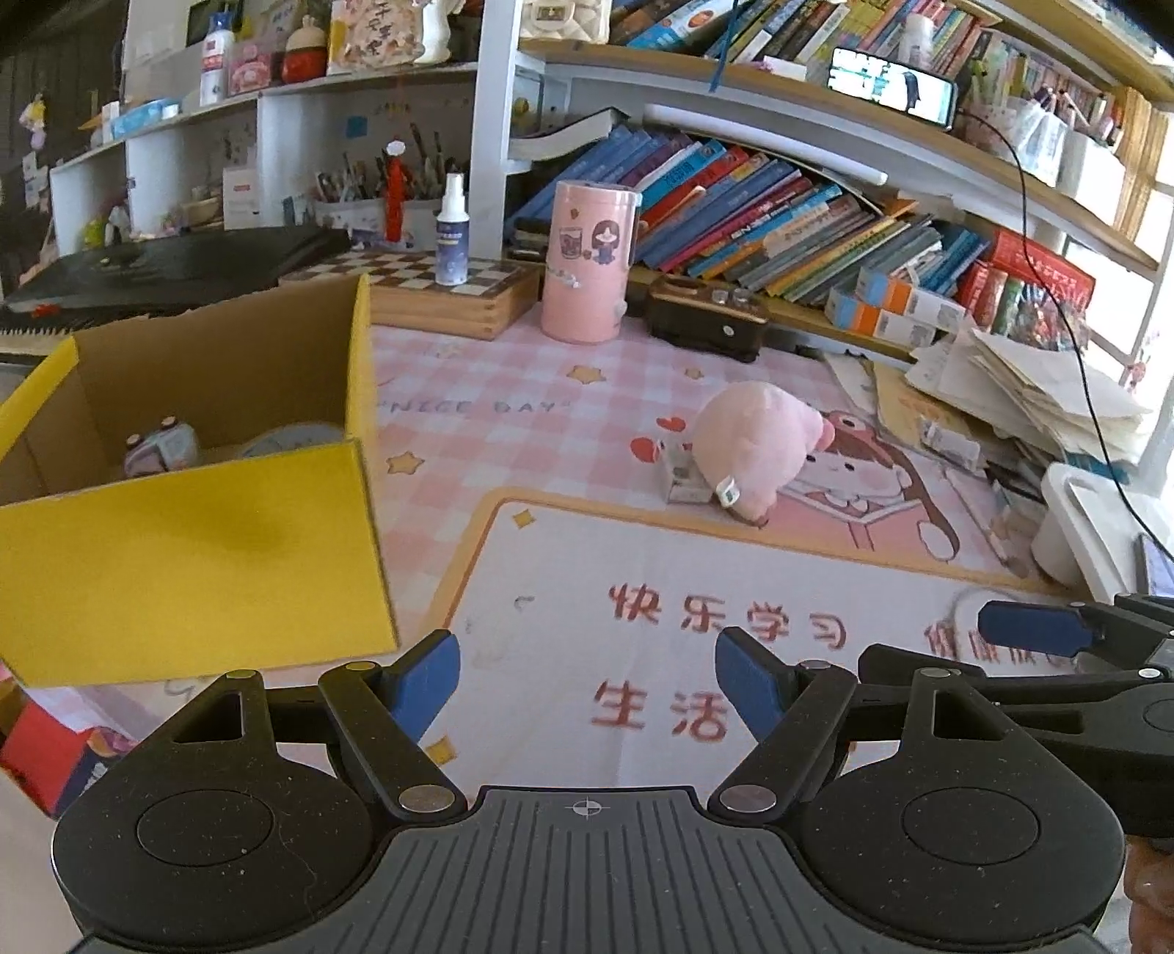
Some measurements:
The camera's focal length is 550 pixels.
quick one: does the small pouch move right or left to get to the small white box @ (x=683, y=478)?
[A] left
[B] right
B
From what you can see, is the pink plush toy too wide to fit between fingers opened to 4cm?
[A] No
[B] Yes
B
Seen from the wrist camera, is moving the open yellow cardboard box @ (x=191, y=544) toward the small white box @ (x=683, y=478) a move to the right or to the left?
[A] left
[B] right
B
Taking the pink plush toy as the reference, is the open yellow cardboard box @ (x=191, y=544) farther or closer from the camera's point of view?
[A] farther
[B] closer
B
